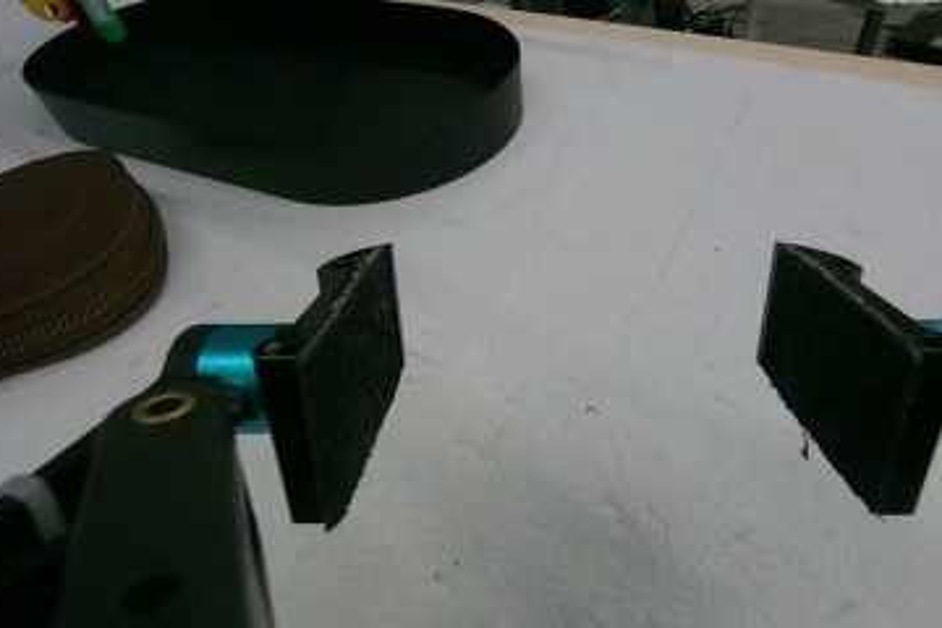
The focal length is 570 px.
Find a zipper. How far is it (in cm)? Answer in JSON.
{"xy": [14, 346], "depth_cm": 18.9}
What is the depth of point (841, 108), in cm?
28.4
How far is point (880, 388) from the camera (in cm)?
7.8
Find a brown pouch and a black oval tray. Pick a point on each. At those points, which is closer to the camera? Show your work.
Brown pouch: at (71, 223), depth ≈ 21.1 cm
Black oval tray: at (346, 105), depth ≈ 31.9 cm
Depths: 21.1 < 31.9
Closer to the camera: brown pouch
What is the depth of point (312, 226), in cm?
24.5
